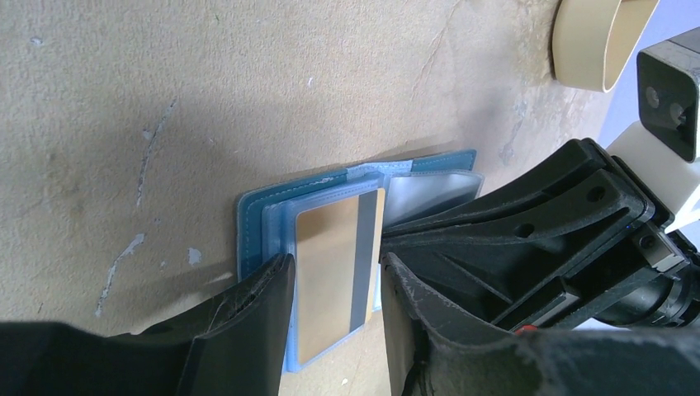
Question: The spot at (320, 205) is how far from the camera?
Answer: 0.154 metres

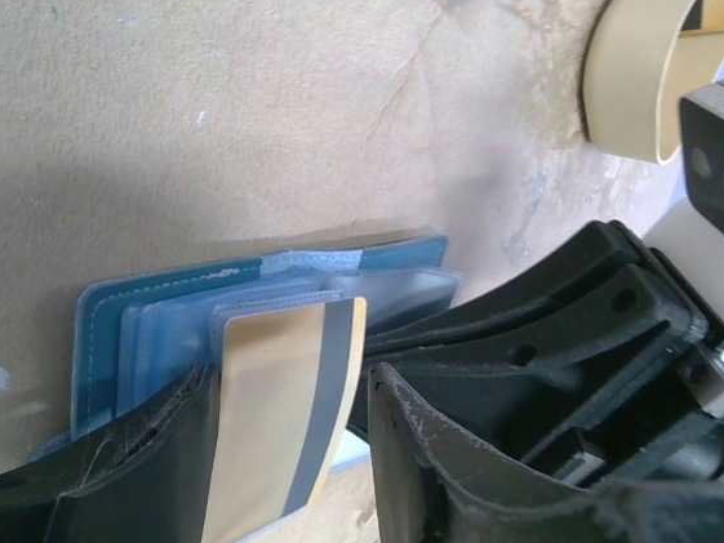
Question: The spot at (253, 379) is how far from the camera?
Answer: 0.160 metres

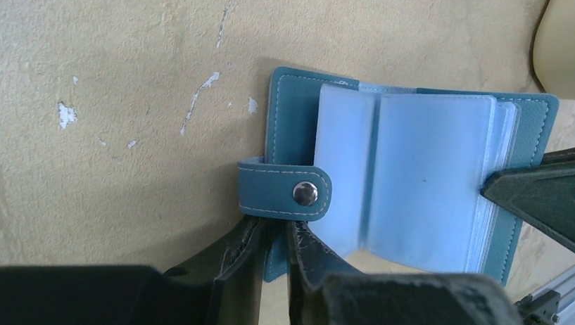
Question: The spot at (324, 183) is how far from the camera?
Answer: 0.113 metres

